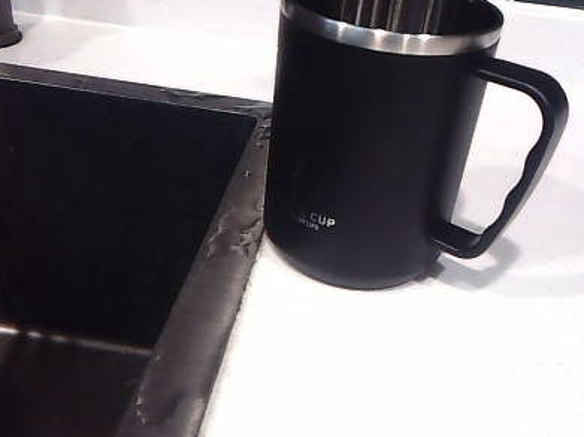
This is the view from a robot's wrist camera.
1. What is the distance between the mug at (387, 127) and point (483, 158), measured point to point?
18.0 centimetres.
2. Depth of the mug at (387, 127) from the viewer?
24.3 centimetres.
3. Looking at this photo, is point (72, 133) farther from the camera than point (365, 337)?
Yes.
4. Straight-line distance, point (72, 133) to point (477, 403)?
31.0 centimetres.
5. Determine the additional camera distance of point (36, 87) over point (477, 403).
18.7 centimetres.
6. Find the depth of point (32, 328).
52.1 centimetres.
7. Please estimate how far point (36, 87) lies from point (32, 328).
19.6 centimetres.
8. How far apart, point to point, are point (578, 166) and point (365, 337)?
21.6 centimetres.
